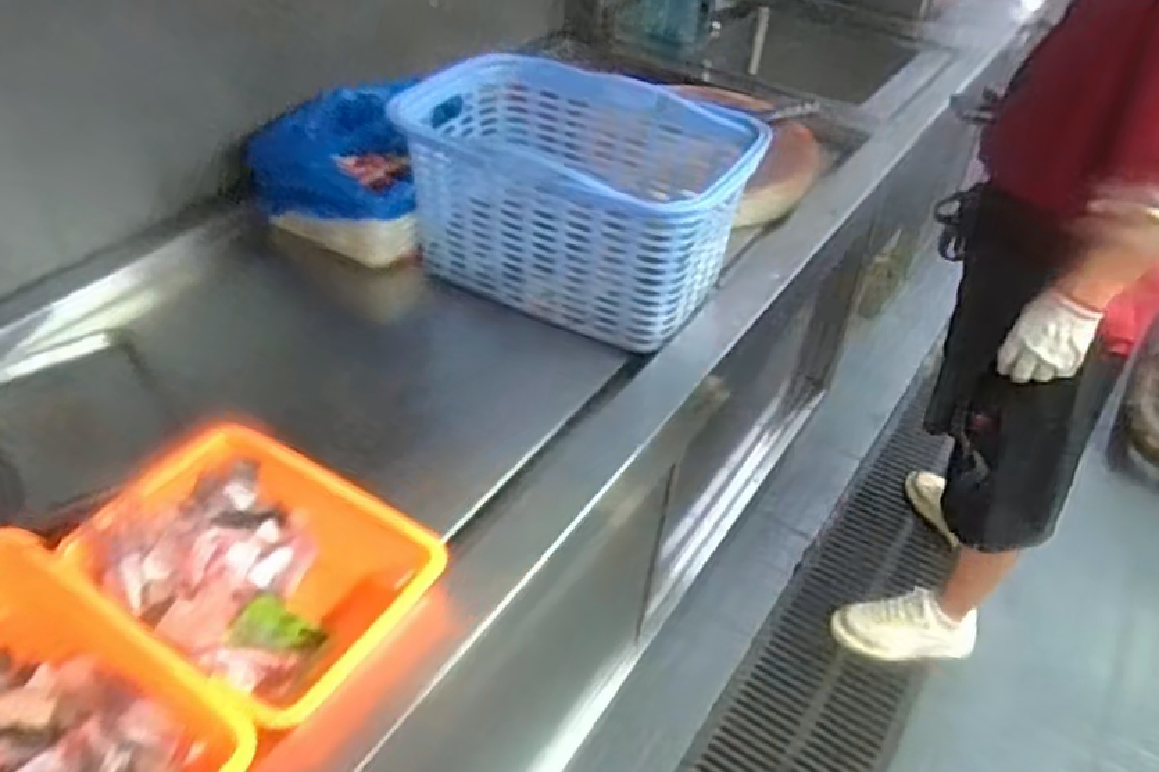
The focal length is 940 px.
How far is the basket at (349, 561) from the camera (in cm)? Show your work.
Edges: (159, 456), (366, 663)
Physical size ≈ 28.2 cm
Size in pixels = sqrt((366 - 159)^2 + (663 - 456)^2) = 293 px
Distance from the camera = focal length * physical size / size in pixels = 940 * 28.2 / 293 = 90.5 cm
